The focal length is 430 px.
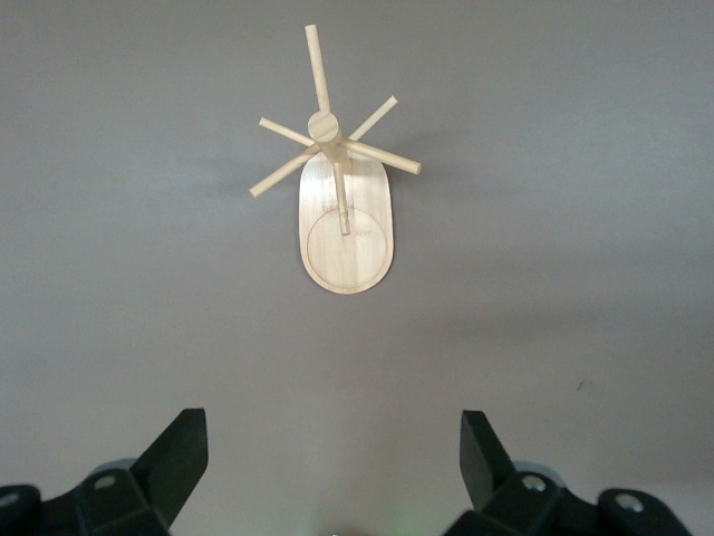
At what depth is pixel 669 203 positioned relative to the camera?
24.90 inches

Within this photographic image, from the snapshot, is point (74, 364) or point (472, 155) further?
point (74, 364)

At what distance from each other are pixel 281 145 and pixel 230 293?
0.768ft

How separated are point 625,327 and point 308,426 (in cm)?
51.4

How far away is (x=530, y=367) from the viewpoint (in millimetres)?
668

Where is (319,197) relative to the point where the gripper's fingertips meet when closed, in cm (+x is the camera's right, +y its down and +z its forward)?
(-4.9, -17.2, 46.5)

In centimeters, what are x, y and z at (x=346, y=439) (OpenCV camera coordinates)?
(-2.3, 26.5, 68.8)

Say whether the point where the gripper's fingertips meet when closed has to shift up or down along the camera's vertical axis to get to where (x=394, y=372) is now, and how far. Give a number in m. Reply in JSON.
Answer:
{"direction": "down", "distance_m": 0.092}

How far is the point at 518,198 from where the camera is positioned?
63.5cm

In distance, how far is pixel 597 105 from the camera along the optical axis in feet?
2.022

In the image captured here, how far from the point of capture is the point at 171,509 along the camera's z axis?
12.1cm

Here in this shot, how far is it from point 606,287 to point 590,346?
0.308ft

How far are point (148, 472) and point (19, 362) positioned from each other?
74.9 cm

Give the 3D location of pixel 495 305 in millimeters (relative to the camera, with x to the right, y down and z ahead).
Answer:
(205, 49, 656)

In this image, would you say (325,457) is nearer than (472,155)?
No

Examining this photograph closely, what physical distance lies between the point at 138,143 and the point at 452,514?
0.758 m

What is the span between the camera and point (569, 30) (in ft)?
1.983

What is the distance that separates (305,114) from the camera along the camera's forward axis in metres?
0.625

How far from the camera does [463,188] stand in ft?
2.081

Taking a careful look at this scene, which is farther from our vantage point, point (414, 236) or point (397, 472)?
point (397, 472)

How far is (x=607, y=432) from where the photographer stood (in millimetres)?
680

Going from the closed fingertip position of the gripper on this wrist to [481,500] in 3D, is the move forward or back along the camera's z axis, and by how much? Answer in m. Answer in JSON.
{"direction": "back", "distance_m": 0.044}

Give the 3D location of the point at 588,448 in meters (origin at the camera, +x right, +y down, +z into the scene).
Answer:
(0.364, 0.280, 0.684)

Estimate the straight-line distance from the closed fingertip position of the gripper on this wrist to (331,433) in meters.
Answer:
0.559

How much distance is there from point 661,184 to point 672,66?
0.165m
